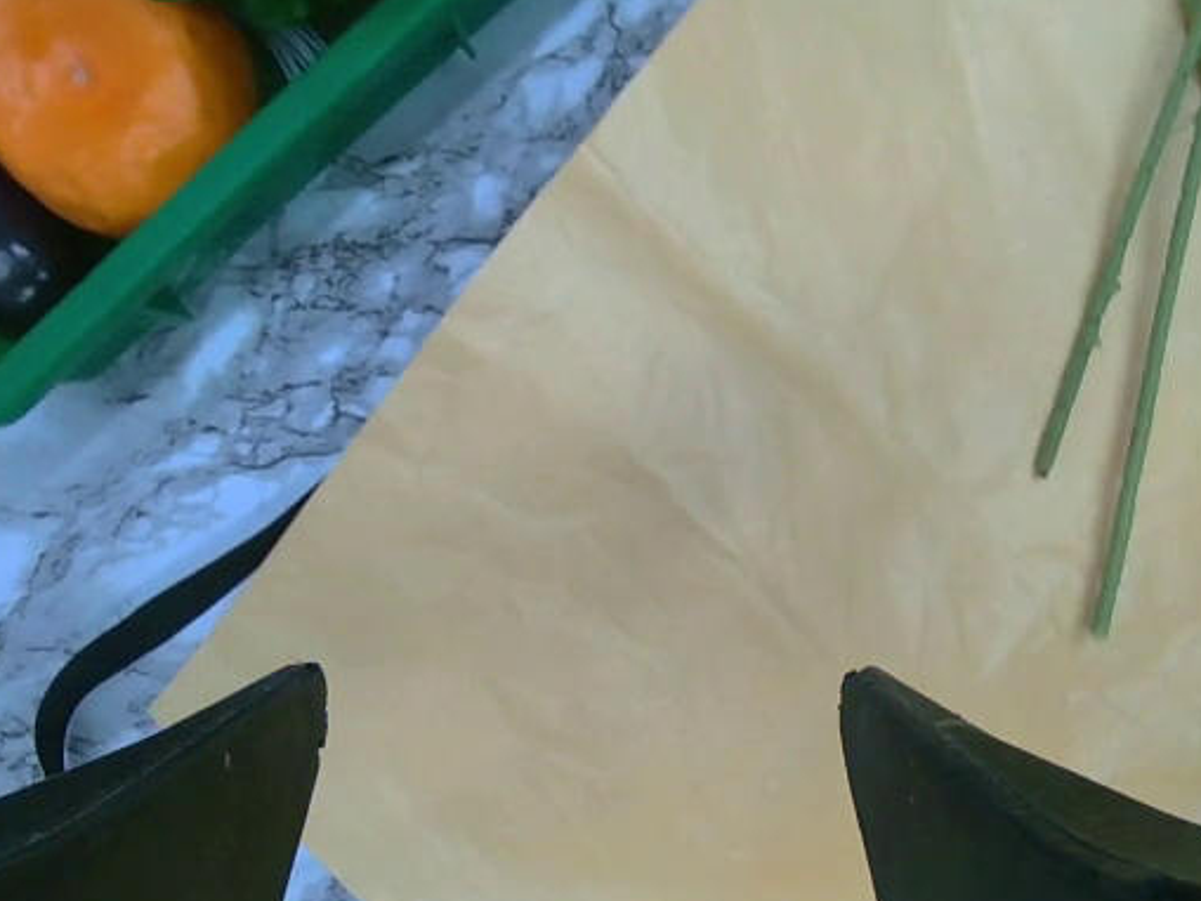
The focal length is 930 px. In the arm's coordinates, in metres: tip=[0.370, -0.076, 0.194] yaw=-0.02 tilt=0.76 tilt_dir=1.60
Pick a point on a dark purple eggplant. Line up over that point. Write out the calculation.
Dark purple eggplant: pixel (5, 258)
Where the gripper would land: (621, 567)
Offset right in the image ≈ -0.181 m
Offset up in the image ≈ 0.096 m
Image right, in the arm's axes = (cos(yaw), sin(yaw)) = (cos(-0.02), sin(-0.02)) = (1.000, -0.020)
Image up, in the arm's axes = (-sin(yaw), cos(yaw)) = (0.020, 1.000)
Move = offset right × image right + offset up × image up = -0.181 × (1.000, -0.020) + 0.096 × (0.020, 1.000) = (-0.179, 0.100) m
New position = tip + move = (0.370, -0.076) + (-0.179, 0.100) = (0.191, 0.024) m
Length of the move = √((-0.179)² + 0.100²) = 0.205 m
Already lined up (within 0.02 m)? 0.205 ≥ 0.02, so no
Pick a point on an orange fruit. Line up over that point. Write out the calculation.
Orange fruit: pixel (100, 97)
Where the gripper would land: (621, 567)
Offset right in the image ≈ -0.139 m
Offset up in the image ≈ 0.135 m
Image right, in the arm's axes = (cos(yaw), sin(yaw)) = (cos(-0.02), sin(-0.02)) = (1.000, -0.020)
Image up, in the arm's axes = (-sin(yaw), cos(yaw)) = (0.020, 1.000)
Move = offset right × image right + offset up × image up = -0.139 × (1.000, -0.020) + 0.135 × (0.020, 1.000) = (-0.136, 0.138) m
New position = tip + move = (0.370, -0.076) + (-0.136, 0.138) = (0.234, 0.062) m
Length of the move = √((-0.136)² + 0.138²) = 0.194 m
Already lined up (within 0.02 m)? 0.194 ≥ 0.02, so no
